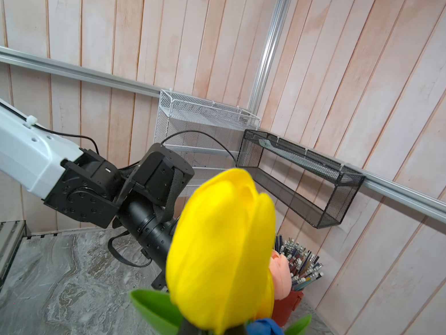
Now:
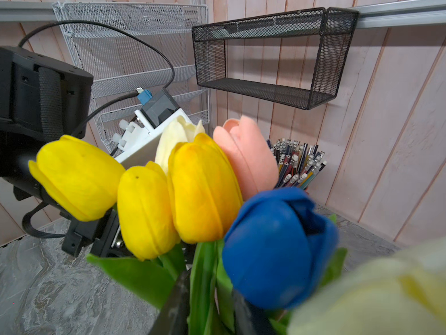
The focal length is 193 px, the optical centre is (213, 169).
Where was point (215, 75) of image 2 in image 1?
[249, 161]
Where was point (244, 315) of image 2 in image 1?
out of view
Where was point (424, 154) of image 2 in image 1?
[403, 299]
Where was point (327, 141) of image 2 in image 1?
[328, 253]
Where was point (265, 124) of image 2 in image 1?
[279, 215]
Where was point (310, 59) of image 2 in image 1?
[327, 185]
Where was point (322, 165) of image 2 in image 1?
[319, 275]
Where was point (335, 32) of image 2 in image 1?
[347, 185]
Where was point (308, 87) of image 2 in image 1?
[321, 207]
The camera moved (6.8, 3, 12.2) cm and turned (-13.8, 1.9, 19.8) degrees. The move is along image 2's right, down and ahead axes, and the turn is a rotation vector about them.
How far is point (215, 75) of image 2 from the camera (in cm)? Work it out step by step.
In image 1: (249, 161)
Lens distortion: small, but non-square pixels can throw off triangulation
Estimated depth: about 60.3 cm
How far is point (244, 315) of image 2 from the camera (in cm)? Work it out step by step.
In image 1: out of view, so can't triangulate
Estimated depth: about 6.5 cm
